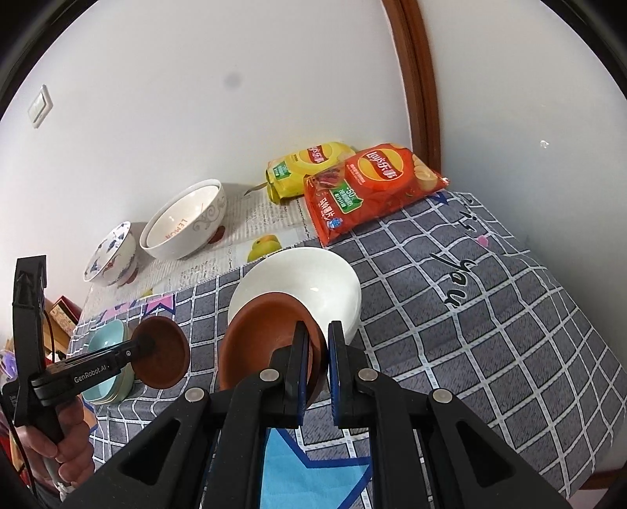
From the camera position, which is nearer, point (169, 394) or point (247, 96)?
point (169, 394)

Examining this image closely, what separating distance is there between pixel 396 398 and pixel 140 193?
614 mm

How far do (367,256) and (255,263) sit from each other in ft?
0.500

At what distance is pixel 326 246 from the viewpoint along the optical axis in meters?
0.299

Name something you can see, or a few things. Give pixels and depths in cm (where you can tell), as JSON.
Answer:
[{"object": "plain white bowl", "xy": [314, 282], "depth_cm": 24.8}, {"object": "stacked light-blue dishes", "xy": [106, 345]}]

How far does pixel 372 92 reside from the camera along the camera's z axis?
411 millimetres

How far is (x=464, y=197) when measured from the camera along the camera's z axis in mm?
345

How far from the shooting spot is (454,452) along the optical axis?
4.1 centimetres

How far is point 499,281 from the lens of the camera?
20.0 centimetres

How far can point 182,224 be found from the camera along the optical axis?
0.460 m

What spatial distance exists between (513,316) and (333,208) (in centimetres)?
24.4

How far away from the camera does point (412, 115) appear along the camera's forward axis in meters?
0.442

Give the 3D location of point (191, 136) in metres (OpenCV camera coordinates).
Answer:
(-0.262, -0.268, 0.393)

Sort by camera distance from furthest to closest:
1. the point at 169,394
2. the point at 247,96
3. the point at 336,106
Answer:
the point at 336,106
the point at 247,96
the point at 169,394

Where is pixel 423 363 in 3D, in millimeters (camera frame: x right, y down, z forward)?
(94, 87, 188)

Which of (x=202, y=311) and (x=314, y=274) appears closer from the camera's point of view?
(x=314, y=274)

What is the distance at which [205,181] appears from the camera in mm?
447

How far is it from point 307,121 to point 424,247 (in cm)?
35.7
